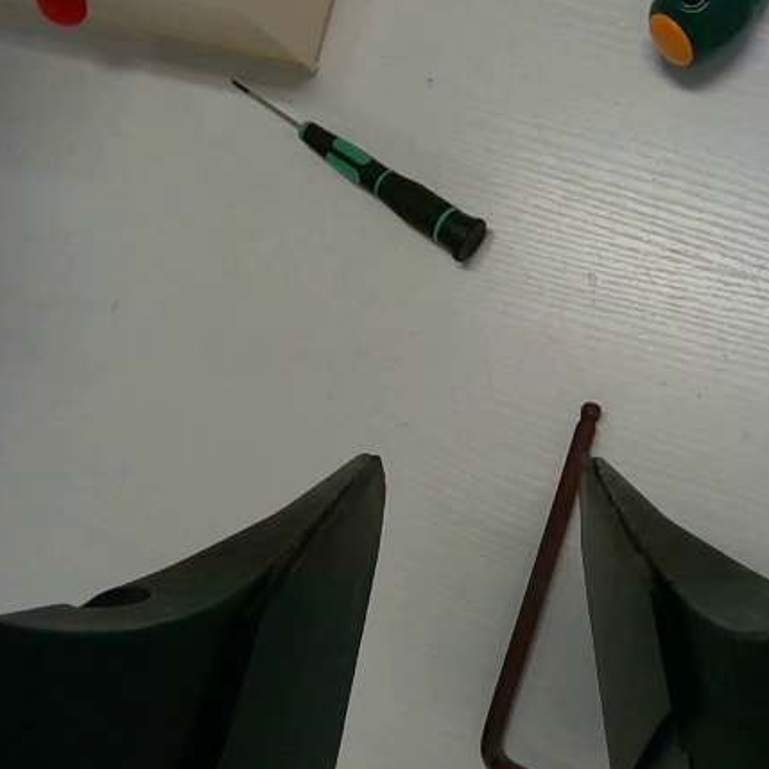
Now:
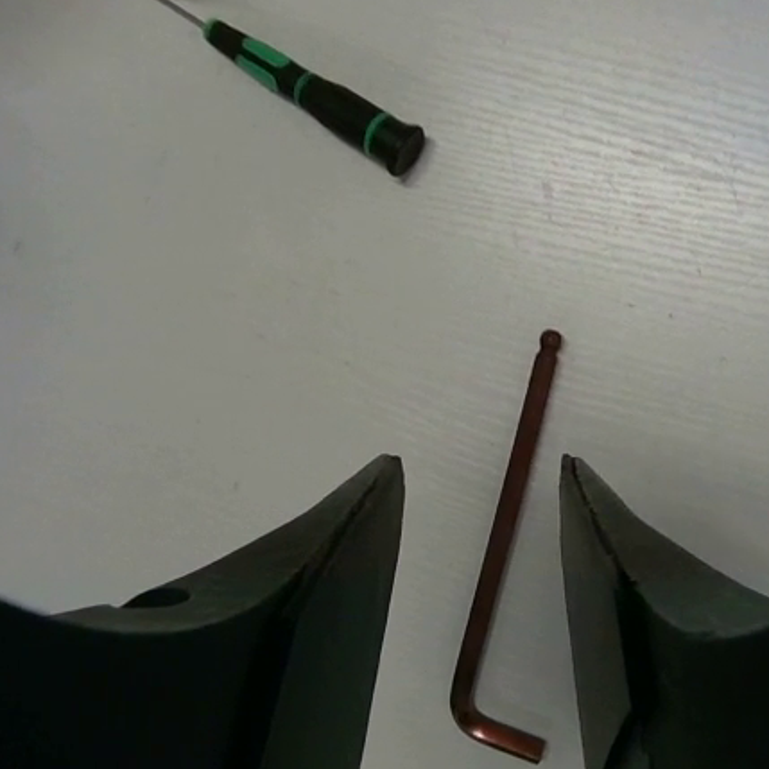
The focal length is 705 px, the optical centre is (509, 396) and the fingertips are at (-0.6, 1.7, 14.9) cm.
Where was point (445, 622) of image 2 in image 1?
[480, 669]
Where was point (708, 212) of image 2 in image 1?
[735, 305]
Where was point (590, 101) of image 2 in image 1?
[633, 204]
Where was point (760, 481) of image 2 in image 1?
out of view
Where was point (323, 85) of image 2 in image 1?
[400, 181]
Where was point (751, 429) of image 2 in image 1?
out of view
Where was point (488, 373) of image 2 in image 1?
[532, 439]
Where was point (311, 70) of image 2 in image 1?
[390, 168]
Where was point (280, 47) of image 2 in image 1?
[365, 147]
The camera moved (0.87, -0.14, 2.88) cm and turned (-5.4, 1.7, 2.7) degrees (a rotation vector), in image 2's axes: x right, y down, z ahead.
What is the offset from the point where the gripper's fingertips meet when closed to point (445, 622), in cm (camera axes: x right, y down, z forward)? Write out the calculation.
Match in image 1: (480, 669)
Lens distortion: small
Corrected for the turn = (480, 669) rotated by (5.4, -1.7, -2.7) degrees = (471, 597)
Parallax in x = 471 - 445 = 26 px
Pixels from centre = 471 - 509 = -38 px
Depth = (focal length * move right - pixels from centre * move ahead) / parallax = (705 * 0.87 - (-38) * 2.88) / 26 = (613.35 - (-109.44)) / 26 = 722.79 / 26 = 27.8 cm
Right of the camera = (x - centre x) * depth / focal length = (445 - 509) * 27.8 / 705 = -2.5 cm
Down from the camera = (y - centre y) * depth / focal length = (622 - 396) * 27.8 / 705 = 8.9 cm
Offset = (right, down, depth) - fingertips = (-2.5, 8.9, 27.8) - (-0.6, 1.7, 14.9) = (-1.9, 7.2, 12.9) cm
Would the fingertips close on that exact spot? no
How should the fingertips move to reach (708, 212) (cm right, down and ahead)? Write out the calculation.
Match in image 1: (735, 305)
Lens distortion: small, but the parallax is too slight for a reliable depth
Estimated depth ≈ 23.8 cm
Right of the camera = (x - centre x) * depth / focal length = (708 - 509) * 23.8 / 705 = 6.7 cm
Down from the camera = (y - centre y) * depth / focal length = (212 - 396) * 23.8 / 705 = -6.2 cm
Offset = (right, down, depth) - fingertips = (6.7, -6.2, 23.8) - (-0.6, 1.7, 14.9) = (7.3, -7.9, 8.9) cm
Would the fingertips close on that exact spot? no
